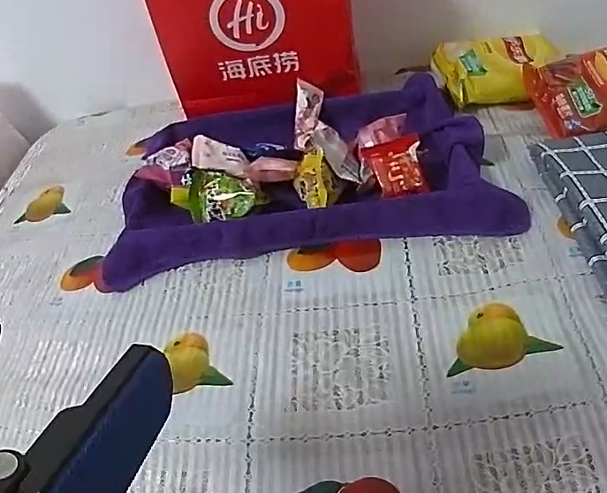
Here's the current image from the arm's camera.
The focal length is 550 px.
The spot at pixel <244, 292> appears at a camera distance of 469 millimeters.
The direct distance between the spot at pixel <85, 164> and the spot at pixel <596, 280> works out to 624 millimeters.
The camera sees the spot at pixel <435, 33> at a depth of 689 millimeters.
The direct distance between the spot at pixel <309, 102> and the spot at pixel <435, 33> works out to 229 millimeters.
Relative to the camera, the spot at pixel <23, 64> sits at a depth of 741 millimeters.
